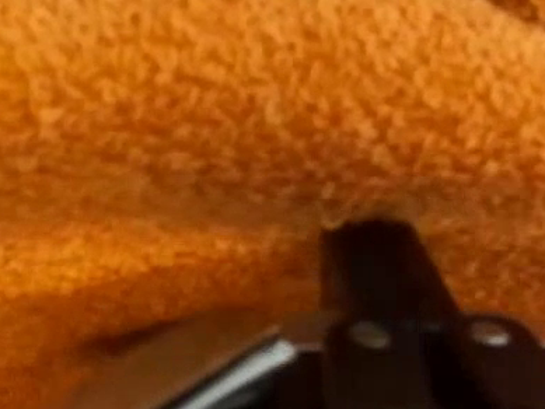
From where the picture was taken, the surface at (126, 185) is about 0.13 m away.
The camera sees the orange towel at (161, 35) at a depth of 0.12 m.
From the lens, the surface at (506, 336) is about 0.12 m away.
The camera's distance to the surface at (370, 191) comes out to 0.14 m.
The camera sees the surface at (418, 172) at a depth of 0.14 m.
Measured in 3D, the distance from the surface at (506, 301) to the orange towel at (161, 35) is 0.07 m.
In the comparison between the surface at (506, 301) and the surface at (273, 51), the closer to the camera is the surface at (273, 51).
